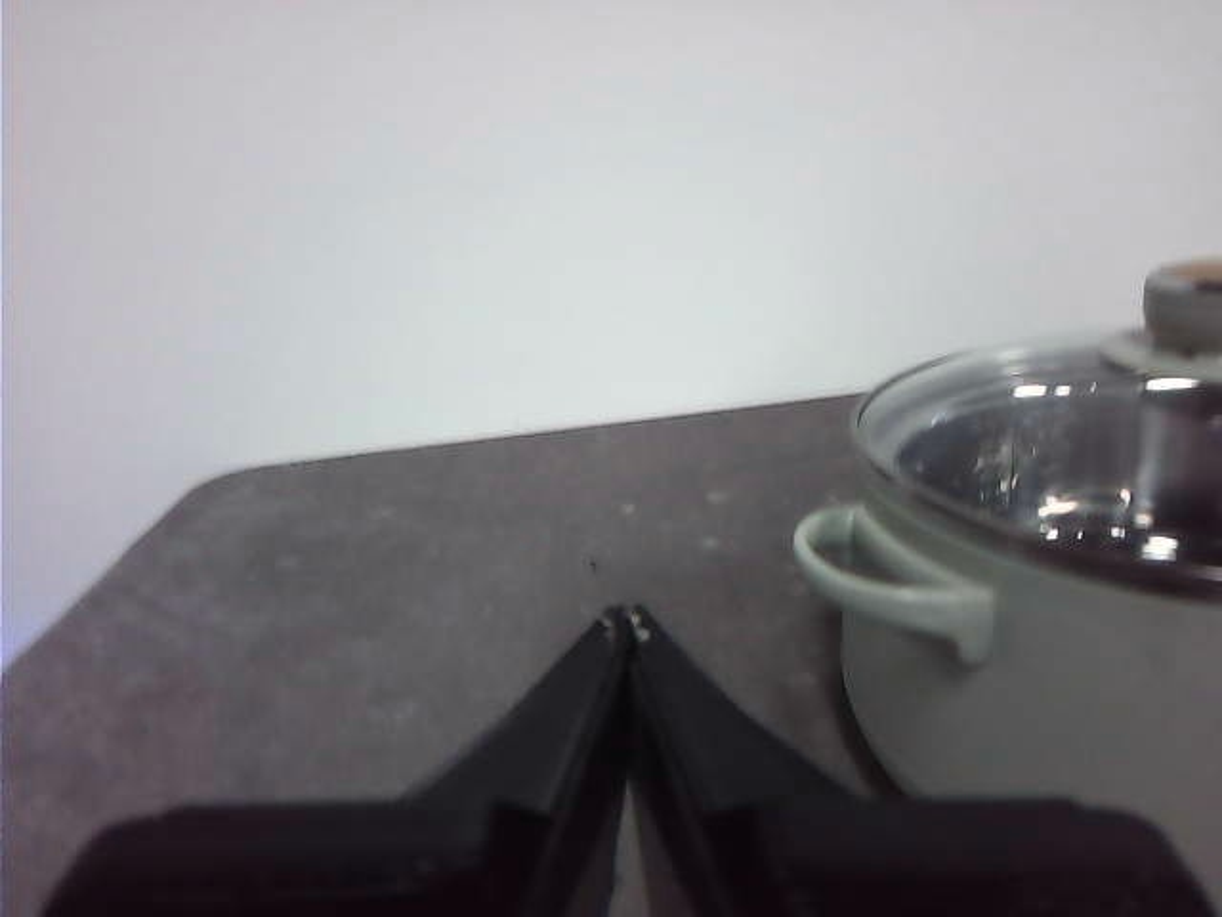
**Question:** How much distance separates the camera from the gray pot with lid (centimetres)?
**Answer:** 24.1 cm.

